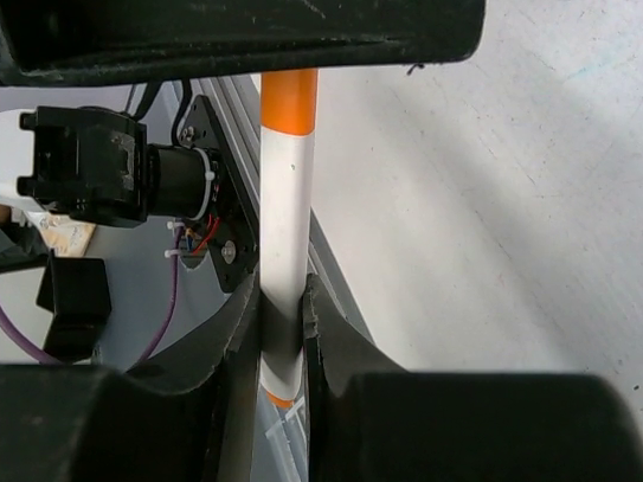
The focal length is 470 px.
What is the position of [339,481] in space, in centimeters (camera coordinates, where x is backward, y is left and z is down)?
(-5.3, -0.2, 2.7)

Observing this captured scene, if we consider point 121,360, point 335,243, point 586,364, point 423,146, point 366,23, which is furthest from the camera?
point 121,360

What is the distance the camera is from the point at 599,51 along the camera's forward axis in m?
0.18

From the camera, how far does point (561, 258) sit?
0.18m

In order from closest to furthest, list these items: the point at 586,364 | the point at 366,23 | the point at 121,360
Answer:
the point at 366,23
the point at 586,364
the point at 121,360

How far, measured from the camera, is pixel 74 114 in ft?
1.04

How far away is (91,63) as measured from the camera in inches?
2.94

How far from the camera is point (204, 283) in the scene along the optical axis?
0.44 m

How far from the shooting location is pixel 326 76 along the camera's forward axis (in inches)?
12.14

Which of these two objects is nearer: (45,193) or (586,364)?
(586,364)

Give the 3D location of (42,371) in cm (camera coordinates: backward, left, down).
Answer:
(-3.4, 2.1, 1.0)

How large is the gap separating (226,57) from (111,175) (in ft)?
0.92

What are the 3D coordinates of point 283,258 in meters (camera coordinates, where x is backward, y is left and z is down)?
(-0.119, 0.010, 0.004)

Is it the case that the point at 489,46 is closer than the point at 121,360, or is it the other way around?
the point at 489,46

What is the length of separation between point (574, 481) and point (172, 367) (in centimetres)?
6.0

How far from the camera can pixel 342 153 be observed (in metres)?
0.29

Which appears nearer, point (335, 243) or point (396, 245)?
point (396, 245)

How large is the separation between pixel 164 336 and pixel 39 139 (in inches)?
10.93

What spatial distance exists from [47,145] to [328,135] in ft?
0.63

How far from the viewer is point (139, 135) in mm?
356

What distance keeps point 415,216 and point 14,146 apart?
0.27 m

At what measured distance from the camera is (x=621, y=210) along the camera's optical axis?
0.556ft

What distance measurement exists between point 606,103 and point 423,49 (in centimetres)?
13.0
